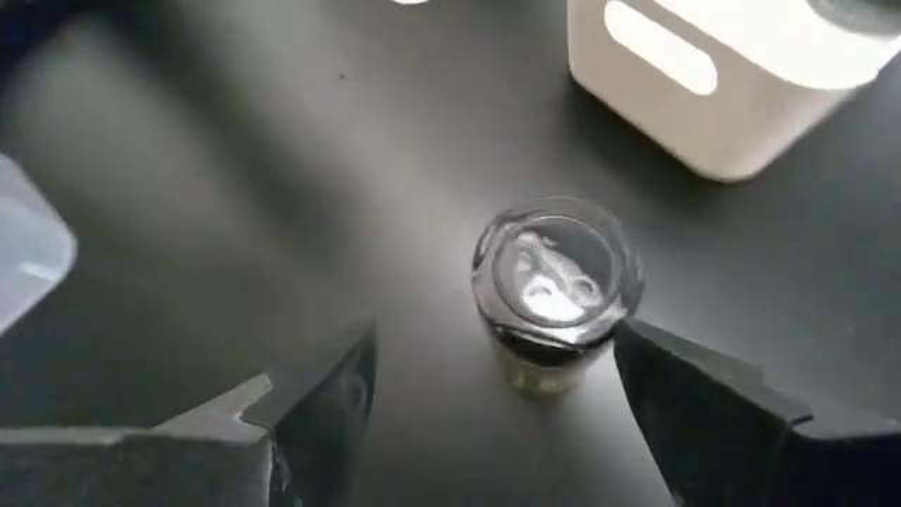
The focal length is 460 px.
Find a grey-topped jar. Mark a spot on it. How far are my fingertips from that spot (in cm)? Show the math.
Where the fingertips would meet: pixel (501, 334), depth ≈ 10.9 cm
Grey-topped jar: pixel (558, 282), depth ≈ 11.5 cm
Ahead = object depth - fingertip depth = 11.5 - 10.9 = 0.6 cm
Right of the fingertips ≈ 1.5 cm
Down from the fingertips ≈ -1.2 cm
Total distance = √(ahead² + right² + down²) = √(0.6² + 1.5² + (-1.2)²) = 2.0 cm
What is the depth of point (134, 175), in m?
0.297
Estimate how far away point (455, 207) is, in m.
0.252
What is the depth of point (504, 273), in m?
0.118
